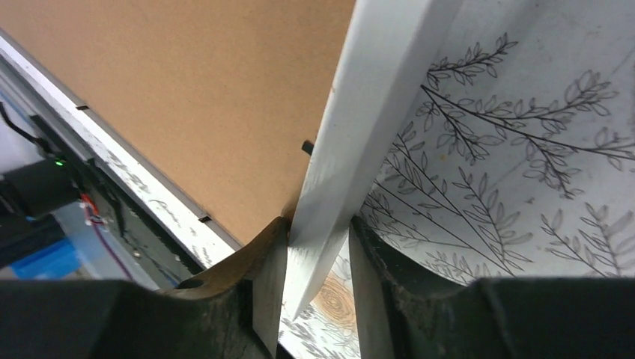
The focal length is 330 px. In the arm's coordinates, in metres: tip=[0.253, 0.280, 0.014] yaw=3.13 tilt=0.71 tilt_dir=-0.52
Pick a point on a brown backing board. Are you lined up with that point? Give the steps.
Brown backing board: at (201, 74)
Where the gripper would land if lowered straight down: (318, 222)
Offset right in the image ≈ -0.087 m
Offset up in the image ≈ 0.053 m
Image right, in the arm's axes = (cos(yaw), sin(yaw)) = (cos(3.13), sin(3.13)) = (-1.000, 0.012)
Image up, in the arm's axes = (-sin(yaw), cos(yaw)) = (-0.012, -1.000)
Move = offset right × image right + offset up × image up = -0.087 × (-1.000, 0.012) + 0.053 × (-0.012, -1.000) = (0.086, -0.054) m
Target = tip + move = (0.253, 0.280) + (0.086, -0.054) = (0.339, 0.226) m
Length of the move = √(0.086² + (-0.054)²) = 0.102 m
Lined up (within 0.02 m)? 0.102 ≥ 0.02, so no
